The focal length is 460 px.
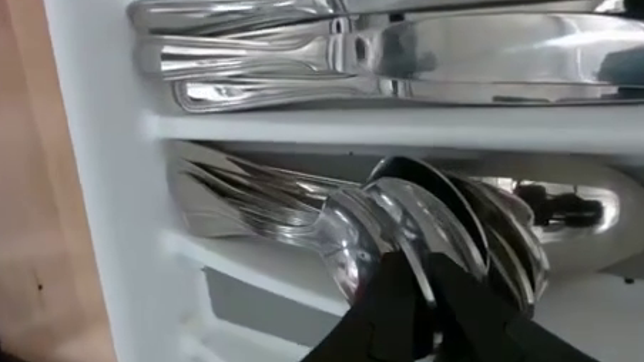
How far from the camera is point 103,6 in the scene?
21.4cm

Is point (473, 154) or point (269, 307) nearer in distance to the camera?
point (473, 154)

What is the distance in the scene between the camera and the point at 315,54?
0.167 m

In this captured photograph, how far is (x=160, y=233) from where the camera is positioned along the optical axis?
0.789 ft

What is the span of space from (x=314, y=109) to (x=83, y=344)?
0.280 metres

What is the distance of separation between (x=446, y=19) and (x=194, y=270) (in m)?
0.180

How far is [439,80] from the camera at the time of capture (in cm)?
14.2

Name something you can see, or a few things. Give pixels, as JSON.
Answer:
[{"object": "spoons", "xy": [450, 224]}]

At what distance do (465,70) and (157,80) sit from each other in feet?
0.464

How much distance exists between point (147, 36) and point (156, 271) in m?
0.114

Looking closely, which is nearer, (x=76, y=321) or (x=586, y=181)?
(x=586, y=181)

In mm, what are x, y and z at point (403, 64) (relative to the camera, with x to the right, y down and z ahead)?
(26, -37, 147)

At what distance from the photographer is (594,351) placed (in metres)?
0.141

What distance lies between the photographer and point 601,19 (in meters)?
0.114

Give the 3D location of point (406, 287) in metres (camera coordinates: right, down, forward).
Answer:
(0.016, 0.020, 0.084)

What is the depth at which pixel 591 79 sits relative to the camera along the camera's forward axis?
118 millimetres

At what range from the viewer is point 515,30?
0.125m

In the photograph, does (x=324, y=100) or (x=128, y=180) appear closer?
(x=324, y=100)
